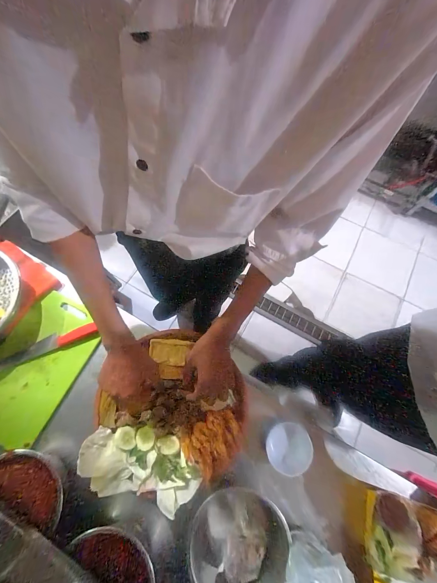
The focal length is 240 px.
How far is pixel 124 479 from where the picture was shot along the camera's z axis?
461mm

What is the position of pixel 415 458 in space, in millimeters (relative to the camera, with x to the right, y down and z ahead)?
(1198, 1013, 1431)

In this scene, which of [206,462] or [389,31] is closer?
[389,31]

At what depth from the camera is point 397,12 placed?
13.9cm

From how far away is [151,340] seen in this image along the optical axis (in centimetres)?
54.1

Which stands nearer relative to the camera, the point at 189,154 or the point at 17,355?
the point at 189,154

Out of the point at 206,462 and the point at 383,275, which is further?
the point at 383,275

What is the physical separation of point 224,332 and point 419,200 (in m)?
1.897

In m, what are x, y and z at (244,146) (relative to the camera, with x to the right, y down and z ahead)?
(0.024, -0.134, 0.218)

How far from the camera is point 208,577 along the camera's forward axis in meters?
0.396

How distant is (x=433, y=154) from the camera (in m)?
1.364

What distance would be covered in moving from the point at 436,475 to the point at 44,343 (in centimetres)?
205.1

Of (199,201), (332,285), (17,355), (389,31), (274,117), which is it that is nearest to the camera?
(389,31)

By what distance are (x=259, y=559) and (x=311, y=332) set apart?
1188 millimetres

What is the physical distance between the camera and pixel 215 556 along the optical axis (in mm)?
442

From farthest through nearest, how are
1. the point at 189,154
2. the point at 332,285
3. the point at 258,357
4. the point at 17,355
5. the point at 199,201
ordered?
the point at 332,285
the point at 258,357
the point at 17,355
the point at 199,201
the point at 189,154

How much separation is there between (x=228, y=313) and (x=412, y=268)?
1.817 m

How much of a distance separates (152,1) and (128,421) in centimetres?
60.0

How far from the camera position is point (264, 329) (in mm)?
1465

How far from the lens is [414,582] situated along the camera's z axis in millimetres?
419

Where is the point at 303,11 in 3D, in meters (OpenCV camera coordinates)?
(0.051, -0.167, 0.141)

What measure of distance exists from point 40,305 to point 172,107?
2.027ft

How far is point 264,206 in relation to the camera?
0.288 metres
